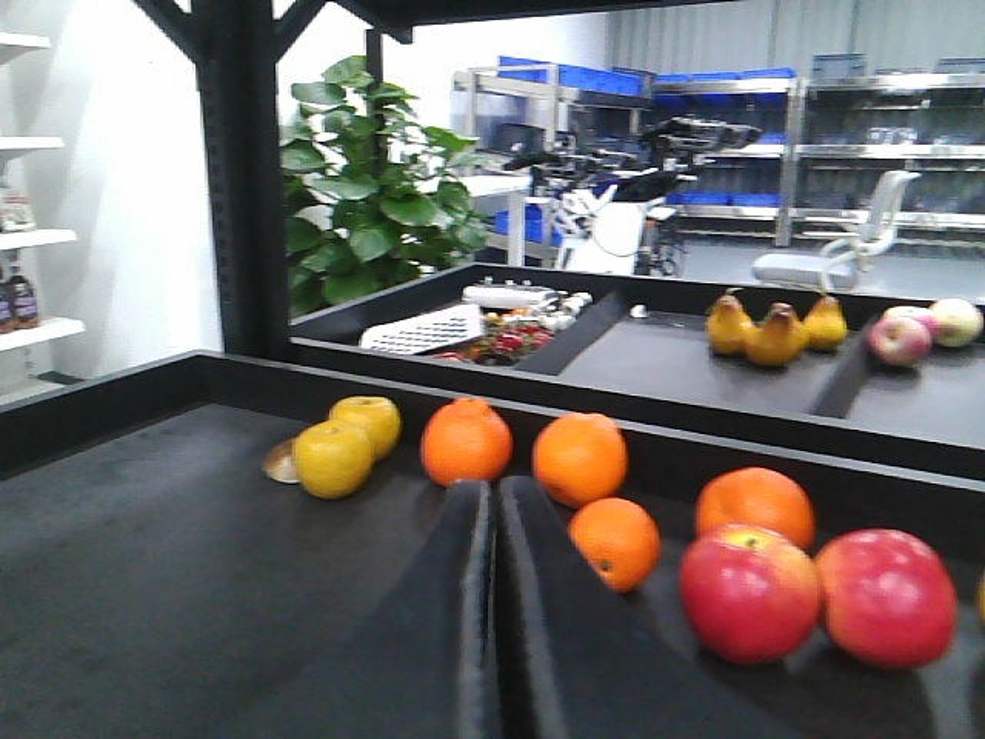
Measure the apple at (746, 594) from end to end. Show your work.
Physical size ≈ 9.1 cm
Endpoints: (682, 594), (819, 594)
Size in the image = 819 - 682 = 137 px
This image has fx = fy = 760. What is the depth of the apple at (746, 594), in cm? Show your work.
Depth = focal length · physical size / size in the image = 760 · 9.1 / 137 = 50.5 cm
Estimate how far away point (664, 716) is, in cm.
6.1
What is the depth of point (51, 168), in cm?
267.7
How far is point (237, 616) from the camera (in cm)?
59.7
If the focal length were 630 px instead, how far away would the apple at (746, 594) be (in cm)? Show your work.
Depth = focal length · physical size / size in the image = 630 · 9.1 / 137 = 41.8 cm
